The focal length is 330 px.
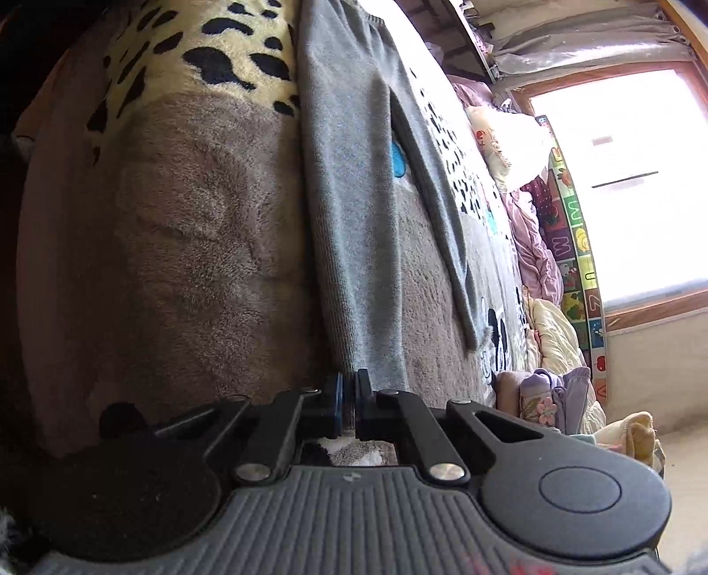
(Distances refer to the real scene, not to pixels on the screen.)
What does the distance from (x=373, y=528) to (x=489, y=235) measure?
736 mm

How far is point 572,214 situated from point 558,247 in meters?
0.202

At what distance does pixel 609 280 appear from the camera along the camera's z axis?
1.453m

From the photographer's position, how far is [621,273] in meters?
1.405

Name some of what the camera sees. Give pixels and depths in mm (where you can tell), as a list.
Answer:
- alphabet mat [580, 266]: 1445 mm
- leg cuff [372, 367]
- plush blanket [186, 248]

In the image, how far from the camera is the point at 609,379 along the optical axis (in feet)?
4.554

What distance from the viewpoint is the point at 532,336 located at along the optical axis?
98.3cm

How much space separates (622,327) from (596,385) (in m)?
0.354

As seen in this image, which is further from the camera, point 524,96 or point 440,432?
point 524,96

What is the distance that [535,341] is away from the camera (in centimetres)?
98.3

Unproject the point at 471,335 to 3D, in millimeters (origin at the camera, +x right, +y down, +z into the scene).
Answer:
(152, 45, 391)

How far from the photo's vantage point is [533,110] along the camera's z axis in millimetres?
1508

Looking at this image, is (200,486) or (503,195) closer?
(200,486)

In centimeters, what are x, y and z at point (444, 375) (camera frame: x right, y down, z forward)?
(9.1, 7.4, 30.2)

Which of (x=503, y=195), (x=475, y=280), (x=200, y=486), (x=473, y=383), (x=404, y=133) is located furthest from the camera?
(x=503, y=195)

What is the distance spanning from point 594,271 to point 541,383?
1.392 metres

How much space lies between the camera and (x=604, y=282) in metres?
1.472

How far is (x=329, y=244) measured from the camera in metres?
0.174
